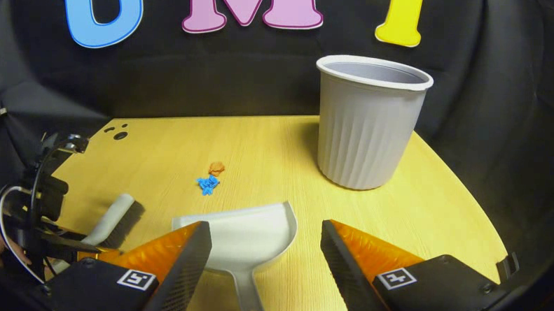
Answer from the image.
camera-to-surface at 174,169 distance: 49 centimetres.
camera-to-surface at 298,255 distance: 31 centimetres.
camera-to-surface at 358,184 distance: 41 centimetres.
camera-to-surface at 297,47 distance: 52 centimetres.
